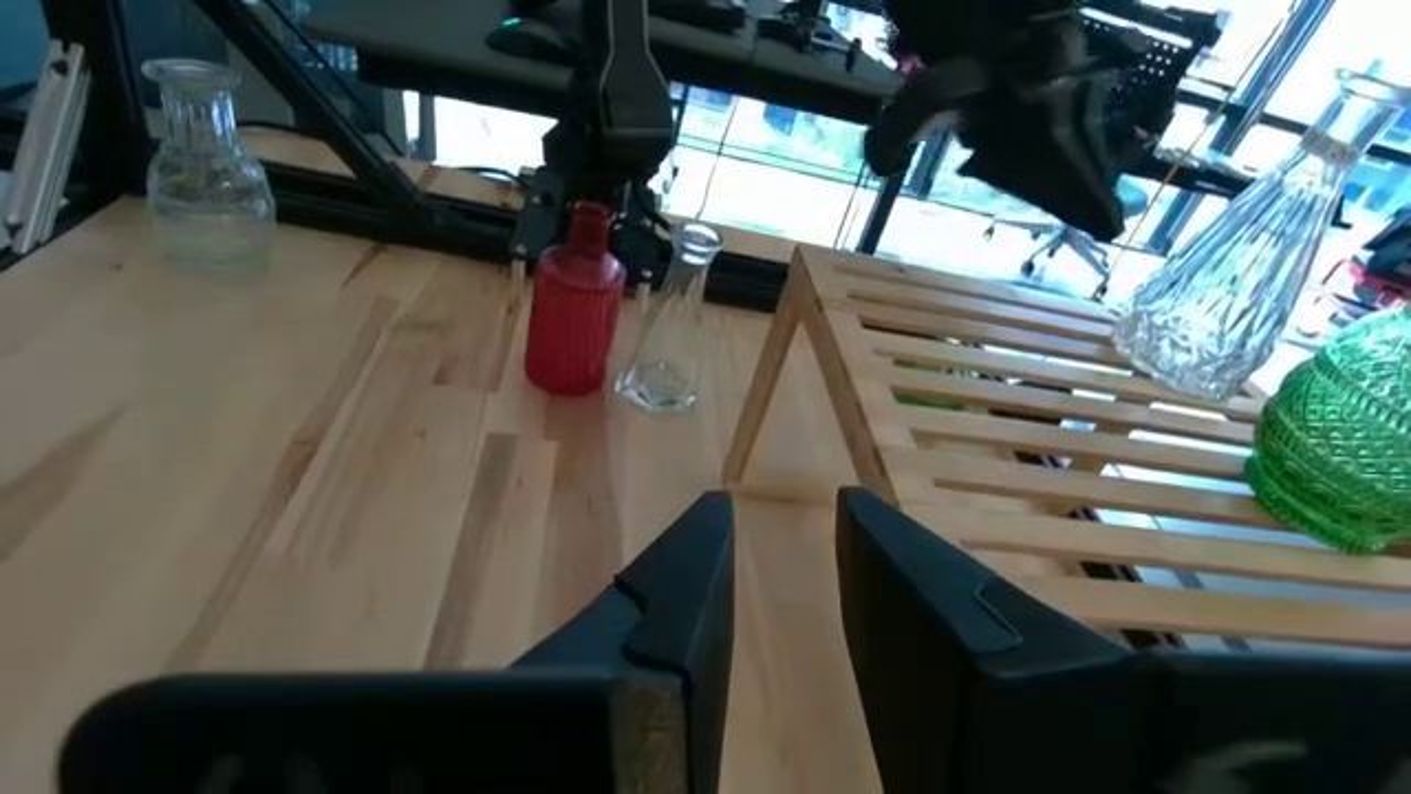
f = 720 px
Prompt: In a mirror-image copy of the picture, is the green vase located at column 1330, row 464 farther right than the red vase located at column 580, row 274?
[a] yes [b] no
Response: b

Prompt: In the camera's view, should the gripper head left or right to get from the red vase located at column 580, row 274 to the green vase located at column 1330, row 464?
[a] left [b] right
Response: b

Prompt: A shout from the camera bounces off each object. Which of the green vase located at column 1330, row 464 or the red vase located at column 580, row 274 sends its echo back quicker?
[a] the red vase [b] the green vase
Response: b

